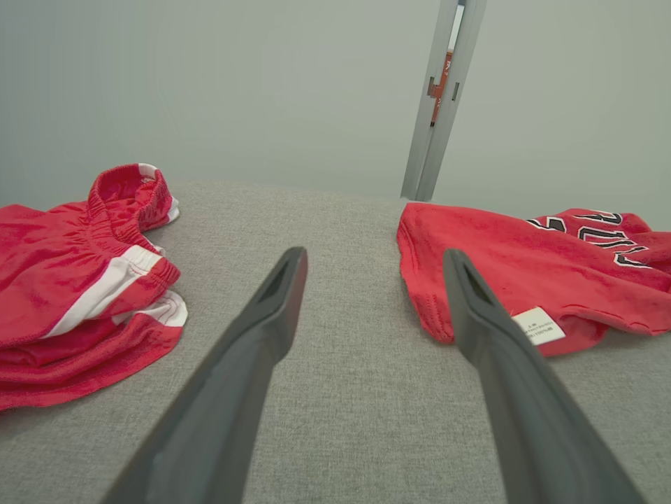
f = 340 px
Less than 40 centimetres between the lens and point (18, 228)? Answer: Yep
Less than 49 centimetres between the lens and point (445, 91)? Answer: Nope
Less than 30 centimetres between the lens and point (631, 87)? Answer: Nope
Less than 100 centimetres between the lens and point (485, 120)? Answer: Yep
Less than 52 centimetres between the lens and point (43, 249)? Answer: Yep
